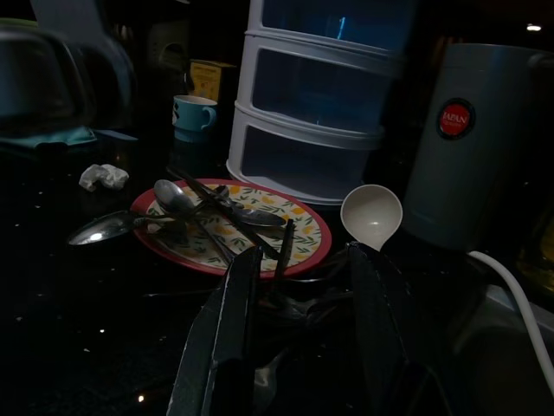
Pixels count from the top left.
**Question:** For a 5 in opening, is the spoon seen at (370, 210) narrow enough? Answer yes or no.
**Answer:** yes

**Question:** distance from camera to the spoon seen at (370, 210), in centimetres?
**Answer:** 42.2 cm

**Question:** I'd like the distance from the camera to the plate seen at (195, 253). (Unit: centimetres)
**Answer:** 31.8 cm

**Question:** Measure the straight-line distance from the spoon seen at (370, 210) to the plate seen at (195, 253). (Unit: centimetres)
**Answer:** 21.7 cm

